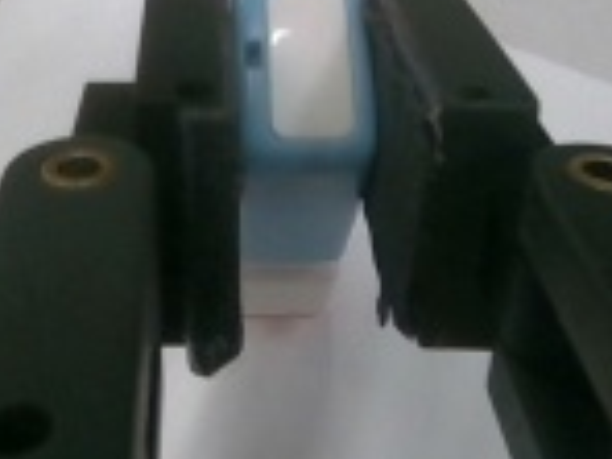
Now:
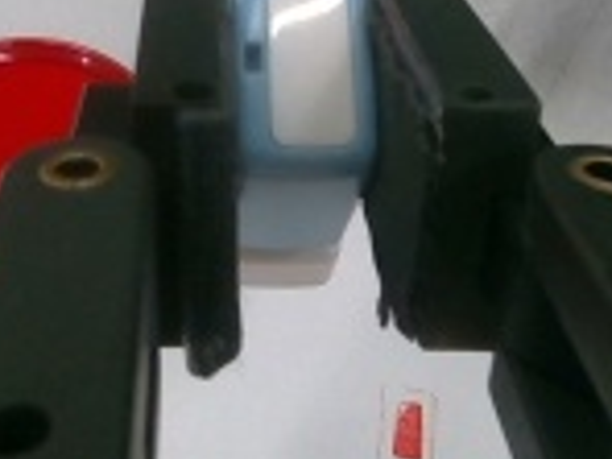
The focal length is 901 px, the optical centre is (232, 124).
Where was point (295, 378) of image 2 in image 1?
hidden
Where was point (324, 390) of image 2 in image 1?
hidden
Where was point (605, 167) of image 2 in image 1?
on the gripper
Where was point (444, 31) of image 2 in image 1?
on the gripper
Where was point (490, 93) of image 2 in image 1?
on the gripper
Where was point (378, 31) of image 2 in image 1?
on the gripper
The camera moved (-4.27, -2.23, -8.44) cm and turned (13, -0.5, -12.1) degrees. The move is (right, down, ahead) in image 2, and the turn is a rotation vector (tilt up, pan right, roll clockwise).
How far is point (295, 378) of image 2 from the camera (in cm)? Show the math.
Match in image 1: hidden, so can't triangulate
Estimated depth ≈ 22.3 cm
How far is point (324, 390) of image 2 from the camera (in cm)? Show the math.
Match in image 1: hidden, so can't triangulate
Estimated depth ≈ 22.2 cm
